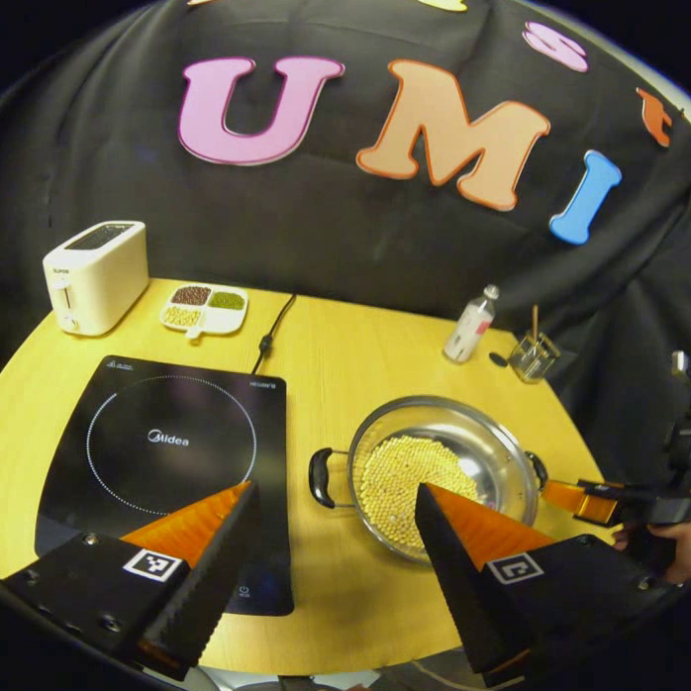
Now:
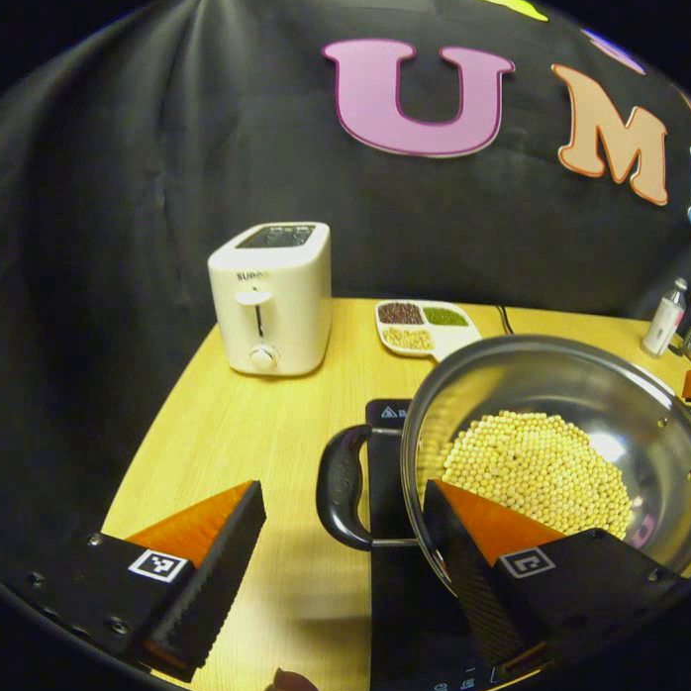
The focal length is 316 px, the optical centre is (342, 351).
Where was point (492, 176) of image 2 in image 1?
[294, 180]
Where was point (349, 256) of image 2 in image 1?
[179, 245]
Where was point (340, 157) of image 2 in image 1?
[178, 164]
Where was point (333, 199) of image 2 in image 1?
[167, 200]
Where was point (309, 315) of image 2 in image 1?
[97, 297]
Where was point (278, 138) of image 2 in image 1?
[131, 149]
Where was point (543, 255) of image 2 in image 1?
[345, 253]
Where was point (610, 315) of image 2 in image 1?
[434, 316]
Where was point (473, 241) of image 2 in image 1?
[271, 237]
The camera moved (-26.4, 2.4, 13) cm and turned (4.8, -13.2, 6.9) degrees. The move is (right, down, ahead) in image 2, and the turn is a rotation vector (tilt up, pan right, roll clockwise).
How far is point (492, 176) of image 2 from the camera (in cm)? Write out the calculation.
Same point in image 1: (294, 180)
Lens distortion: too large to triangulate
Depth by eye ≈ 41.2 cm
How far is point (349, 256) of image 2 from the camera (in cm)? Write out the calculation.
Same point in image 1: (179, 245)
Lens distortion: too large to triangulate
Depth by eye ≈ 53.8 cm
